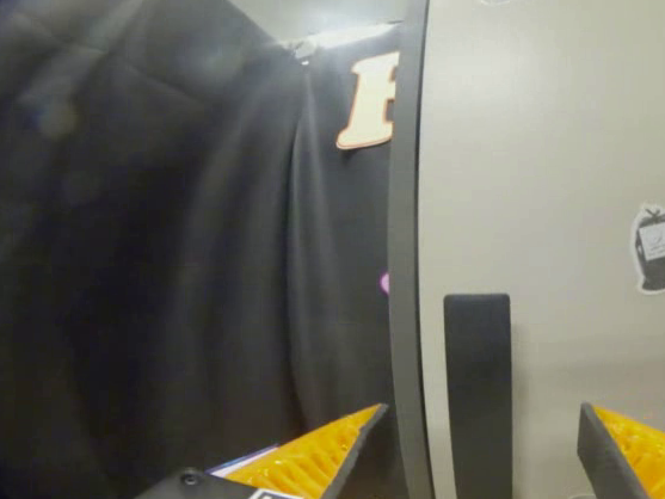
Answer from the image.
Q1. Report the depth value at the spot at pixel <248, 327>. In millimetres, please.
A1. Roughly 804 millimetres from the viewpoint.

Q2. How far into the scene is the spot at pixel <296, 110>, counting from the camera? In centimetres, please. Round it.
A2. Somewhere near 97 centimetres.

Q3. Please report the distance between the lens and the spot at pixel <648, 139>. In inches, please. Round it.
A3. Depth: 6 inches.

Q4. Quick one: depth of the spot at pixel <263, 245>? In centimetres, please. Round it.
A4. Its depth is about 87 centimetres.

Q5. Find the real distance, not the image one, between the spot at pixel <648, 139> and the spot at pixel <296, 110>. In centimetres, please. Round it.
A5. Somewhere around 93 centimetres.

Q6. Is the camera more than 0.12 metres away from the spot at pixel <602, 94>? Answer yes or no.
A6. Yes.

